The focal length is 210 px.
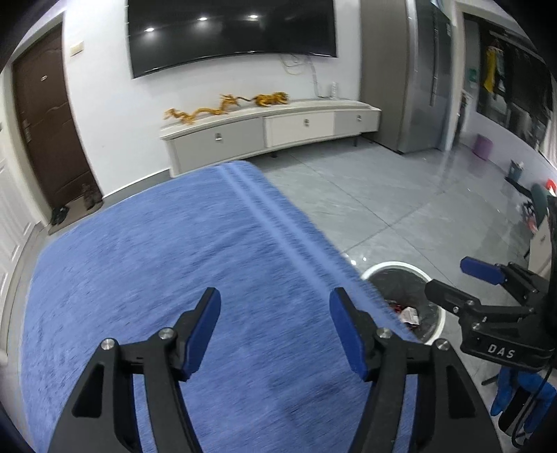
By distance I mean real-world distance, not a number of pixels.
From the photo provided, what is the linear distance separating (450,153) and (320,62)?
6.600 ft

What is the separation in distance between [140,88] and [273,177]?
1.111 m

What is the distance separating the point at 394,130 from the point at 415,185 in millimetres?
669

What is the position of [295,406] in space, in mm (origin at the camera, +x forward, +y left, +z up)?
(141, -17, -147)

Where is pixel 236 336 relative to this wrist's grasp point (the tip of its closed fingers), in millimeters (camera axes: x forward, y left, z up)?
(63, 39, -66)

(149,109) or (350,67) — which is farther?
(350,67)

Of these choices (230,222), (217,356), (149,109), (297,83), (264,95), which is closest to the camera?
(217,356)

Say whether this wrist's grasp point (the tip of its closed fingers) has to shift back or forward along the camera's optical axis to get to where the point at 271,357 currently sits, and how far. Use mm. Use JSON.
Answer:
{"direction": "forward", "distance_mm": 46}

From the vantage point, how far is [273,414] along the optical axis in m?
0.135

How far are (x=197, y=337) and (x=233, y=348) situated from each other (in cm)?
12.7

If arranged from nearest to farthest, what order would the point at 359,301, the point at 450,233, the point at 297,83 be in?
the point at 359,301
the point at 450,233
the point at 297,83

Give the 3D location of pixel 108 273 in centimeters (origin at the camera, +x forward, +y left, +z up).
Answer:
(25.1, 25.8, -5.9)

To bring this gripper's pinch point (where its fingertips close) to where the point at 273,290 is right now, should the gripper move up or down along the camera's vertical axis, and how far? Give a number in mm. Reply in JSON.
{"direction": "down", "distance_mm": 27}

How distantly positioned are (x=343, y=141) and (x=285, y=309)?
2.009 metres

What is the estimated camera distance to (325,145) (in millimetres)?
1744

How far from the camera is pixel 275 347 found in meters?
0.183

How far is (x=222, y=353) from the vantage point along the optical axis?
180mm

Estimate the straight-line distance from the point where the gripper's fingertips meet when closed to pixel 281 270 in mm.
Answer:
120

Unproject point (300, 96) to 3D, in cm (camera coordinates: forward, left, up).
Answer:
(149.6, -20.3, 114.2)

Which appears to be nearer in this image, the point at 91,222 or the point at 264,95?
the point at 91,222

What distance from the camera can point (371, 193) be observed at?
3.921 ft

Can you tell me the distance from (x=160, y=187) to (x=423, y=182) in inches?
66.26

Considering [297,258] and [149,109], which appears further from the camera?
[149,109]

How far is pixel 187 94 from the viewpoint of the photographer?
3.653 ft

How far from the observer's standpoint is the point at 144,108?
1.027 meters

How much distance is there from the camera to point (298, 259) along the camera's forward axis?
10.23 inches

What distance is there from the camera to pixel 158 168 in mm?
1340
